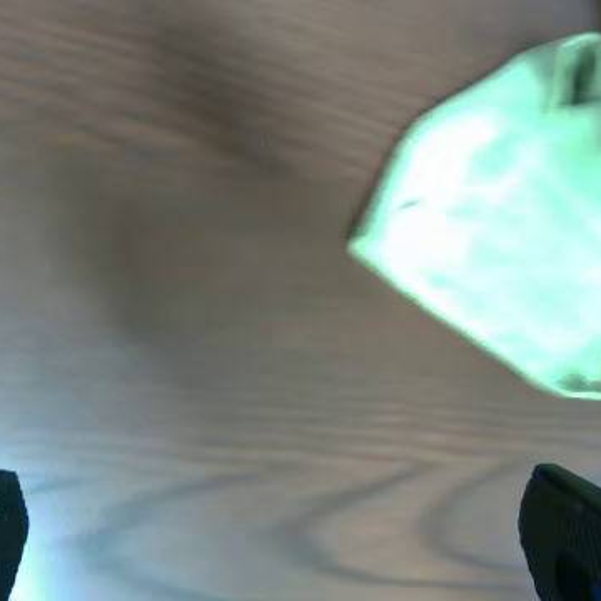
| the cloth at (546, 174) sideways distance from gripper | Right 21 cm |
| the cloth at (546, 174) forward offset from fingertips along the approach axis | 34 cm |
